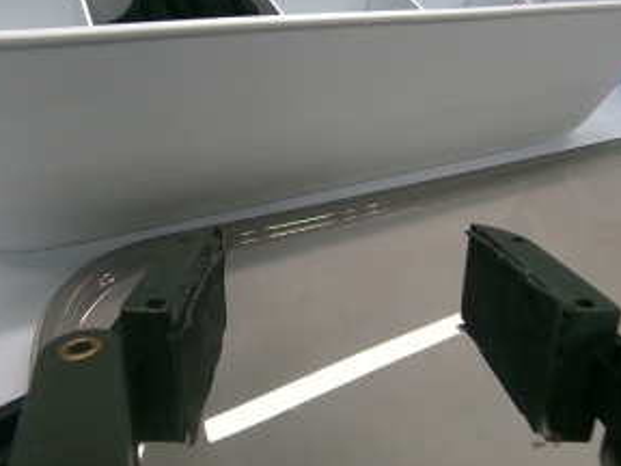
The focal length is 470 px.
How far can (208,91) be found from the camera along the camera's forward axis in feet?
0.392

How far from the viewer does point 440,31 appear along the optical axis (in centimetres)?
13.8

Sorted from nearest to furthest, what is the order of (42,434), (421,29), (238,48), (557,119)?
(42,434) → (238,48) → (421,29) → (557,119)

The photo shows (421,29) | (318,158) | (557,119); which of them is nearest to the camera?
(421,29)

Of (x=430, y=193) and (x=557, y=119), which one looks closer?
(x=430, y=193)

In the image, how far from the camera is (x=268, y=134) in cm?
14.3

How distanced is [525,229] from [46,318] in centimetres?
18.0

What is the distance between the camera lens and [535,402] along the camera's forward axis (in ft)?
0.260

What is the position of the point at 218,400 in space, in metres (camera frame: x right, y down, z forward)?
(-0.026, 0.046, 0.129)

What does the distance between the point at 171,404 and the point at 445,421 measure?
9.8 centimetres

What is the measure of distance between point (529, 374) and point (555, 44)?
0.448 feet

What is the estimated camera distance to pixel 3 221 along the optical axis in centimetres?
13.0

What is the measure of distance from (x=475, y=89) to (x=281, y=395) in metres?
0.126

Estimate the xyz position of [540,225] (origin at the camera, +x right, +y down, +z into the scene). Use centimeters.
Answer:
(9.8, -0.3, 20.2)

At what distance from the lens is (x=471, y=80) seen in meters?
0.165

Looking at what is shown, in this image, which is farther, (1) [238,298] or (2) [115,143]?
(1) [238,298]

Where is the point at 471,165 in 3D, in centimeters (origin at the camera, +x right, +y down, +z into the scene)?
(7.4, -3.1, 21.8)

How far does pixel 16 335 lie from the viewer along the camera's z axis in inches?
5.10

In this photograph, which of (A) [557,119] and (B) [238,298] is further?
(A) [557,119]

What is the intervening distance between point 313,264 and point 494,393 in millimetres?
71

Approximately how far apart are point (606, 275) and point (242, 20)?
172mm

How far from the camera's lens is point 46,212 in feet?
0.431

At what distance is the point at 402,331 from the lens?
0.508 ft
